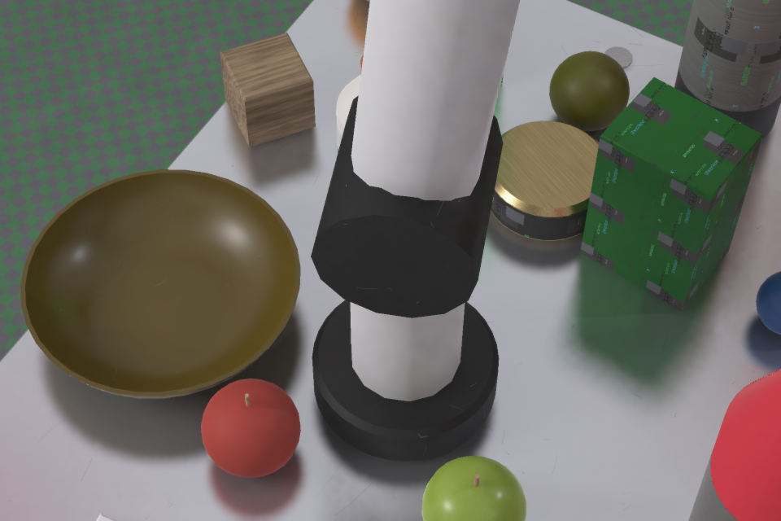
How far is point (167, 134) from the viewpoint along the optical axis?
2.33 meters

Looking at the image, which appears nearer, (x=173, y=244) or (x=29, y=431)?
(x=29, y=431)

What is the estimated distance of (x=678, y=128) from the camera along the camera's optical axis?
97.8 centimetres

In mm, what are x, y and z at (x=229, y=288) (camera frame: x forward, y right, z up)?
(1048, -107, -19)

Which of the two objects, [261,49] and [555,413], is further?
[261,49]

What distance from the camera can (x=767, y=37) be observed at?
3.405 feet

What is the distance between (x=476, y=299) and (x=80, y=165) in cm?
135.6

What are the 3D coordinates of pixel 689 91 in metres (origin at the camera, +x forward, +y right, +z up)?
(1.108, 0.210, 0.119)

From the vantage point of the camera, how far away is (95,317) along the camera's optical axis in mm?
1033

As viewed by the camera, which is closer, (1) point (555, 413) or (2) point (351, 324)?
(2) point (351, 324)

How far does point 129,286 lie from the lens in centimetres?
104.9

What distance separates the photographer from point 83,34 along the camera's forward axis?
245.2cm

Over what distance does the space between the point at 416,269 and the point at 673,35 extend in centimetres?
172.5

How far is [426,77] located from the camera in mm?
728

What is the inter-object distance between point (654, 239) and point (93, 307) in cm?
36.8

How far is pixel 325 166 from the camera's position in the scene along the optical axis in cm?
111.6

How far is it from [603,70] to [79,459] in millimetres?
442

